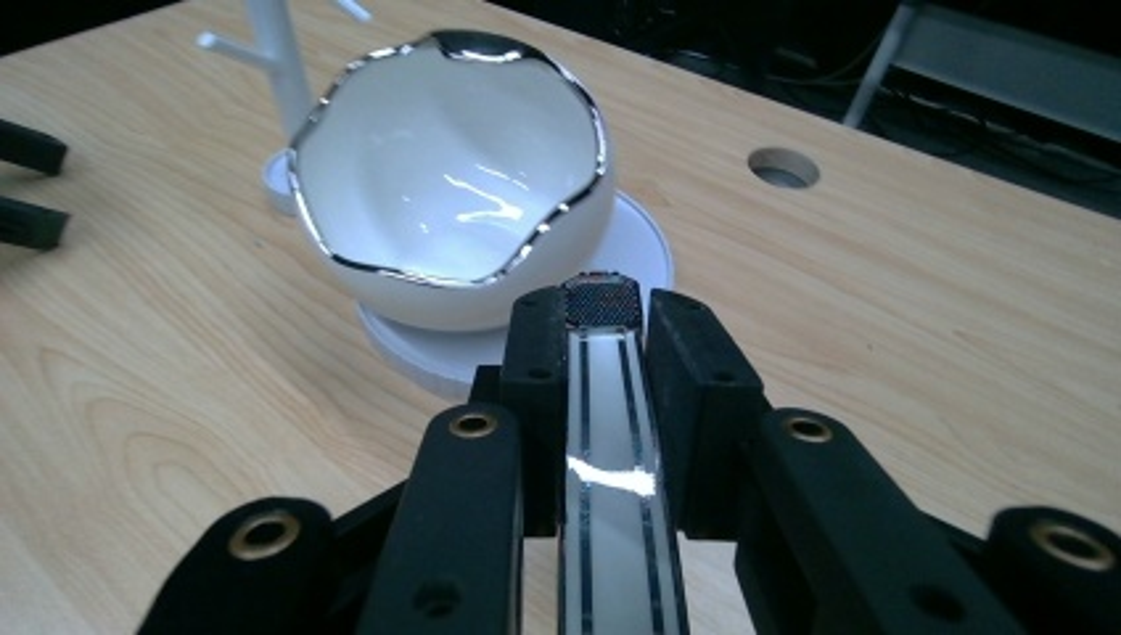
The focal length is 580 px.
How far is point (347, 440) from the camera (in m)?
0.246
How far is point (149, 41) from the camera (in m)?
0.473
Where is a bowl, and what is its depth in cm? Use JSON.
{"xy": [453, 175], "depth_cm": 30.1}
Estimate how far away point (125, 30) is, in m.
0.483
